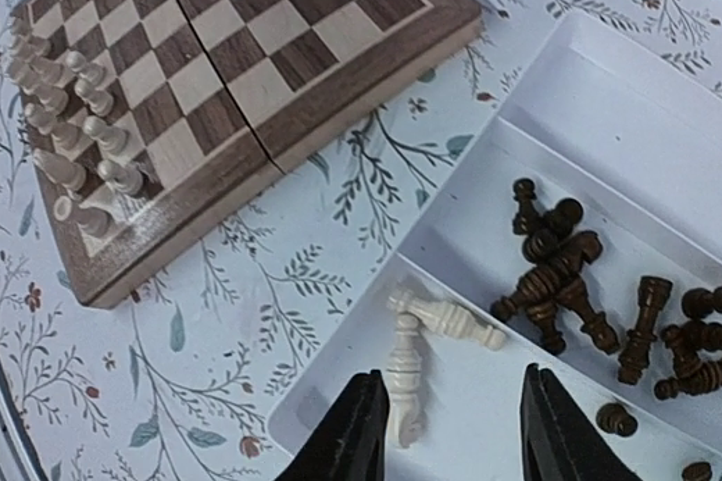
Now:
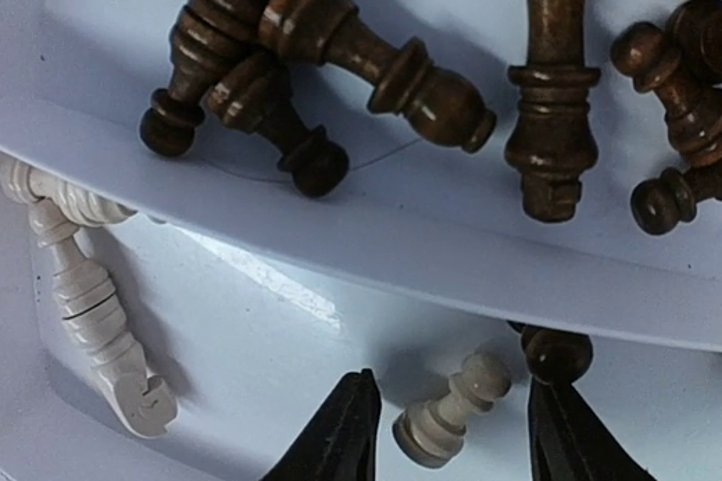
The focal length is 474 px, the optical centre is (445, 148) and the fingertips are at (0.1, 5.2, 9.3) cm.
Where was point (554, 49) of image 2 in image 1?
[645, 326]
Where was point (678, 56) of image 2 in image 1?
[682, 337]
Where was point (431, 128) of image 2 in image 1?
[601, 342]
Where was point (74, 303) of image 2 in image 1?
[406, 366]
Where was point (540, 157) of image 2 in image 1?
[630, 359]
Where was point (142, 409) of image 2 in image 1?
[407, 430]
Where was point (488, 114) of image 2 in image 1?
[617, 343]
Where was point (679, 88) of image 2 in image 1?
[680, 349]
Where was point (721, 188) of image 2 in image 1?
[688, 388]
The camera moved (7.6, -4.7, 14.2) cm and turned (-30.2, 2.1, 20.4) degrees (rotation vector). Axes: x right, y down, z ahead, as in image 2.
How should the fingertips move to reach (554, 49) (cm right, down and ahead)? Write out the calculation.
In image 1: (645, 326)
Lens distortion: too large to triangulate
Estimated depth: about 7.4 cm
Right of the camera = (x - centre x) * depth / focal length = (554 - 445) * 7.4 / 474 = 1.7 cm
Down from the camera = (y - centre y) * depth / focal length = (49 - 148) * 7.4 / 474 = -1.5 cm
From the fingertips = (right, down, depth) - fingertips = (1.7, -1.5, 7.4) - (0.1, 5.2, 9.3) = (1.6, -6.7, -1.9) cm
Between the fingers? no
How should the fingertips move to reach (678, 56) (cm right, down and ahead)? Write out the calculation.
In image 1: (682, 337)
Lens distortion: too large to triangulate
Estimated depth: about 7.4 cm
Right of the camera: about 4.0 cm
Down from the camera: about -1.6 cm
From the fingertips = (right, down, depth) - fingertips = (4.0, -1.6, 7.4) - (0.1, 5.2, 9.3) = (3.9, -6.8, -1.9) cm
Between the fingers? no
